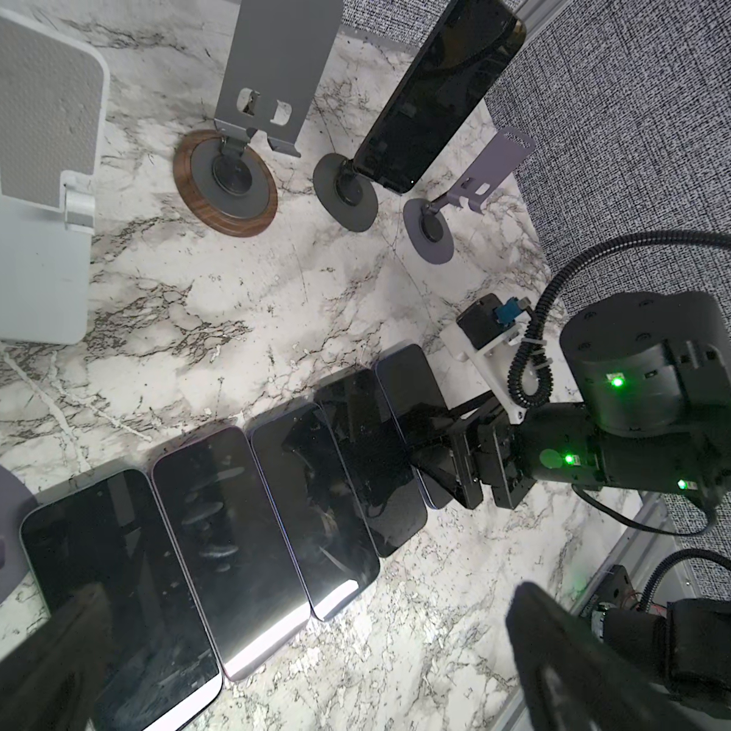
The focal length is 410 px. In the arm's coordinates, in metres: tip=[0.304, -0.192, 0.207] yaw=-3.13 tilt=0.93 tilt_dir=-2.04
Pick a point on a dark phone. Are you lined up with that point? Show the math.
Dark phone: pixel (474, 41)
Spot straight below the gripper: (137, 558)
Offset right in the picture ≈ 0.170 m
Offset up in the picture ≈ 0.341 m
Picture right, in the arm's axes = (cos(yaw), sin(yaw)) = (cos(-3.13), sin(-3.13)) = (-1.000, -0.012)
Picture up, in the arm's axes = (-sin(yaw), cos(yaw)) = (0.012, -1.000)
Move = offset right · picture right + offset up · picture up = 0.170 · (-1.000, -0.012) + 0.341 · (0.012, -1.000) = (-0.166, -0.343) m
Target = tip + move = (0.304, -0.192) + (-0.166, -0.343) = (0.138, -0.535) m
Distance to move = √((-0.166)² + (-0.343)²) = 0.381 m
Lined up (within 0.02 m)? 0.381 ≥ 0.02, so no
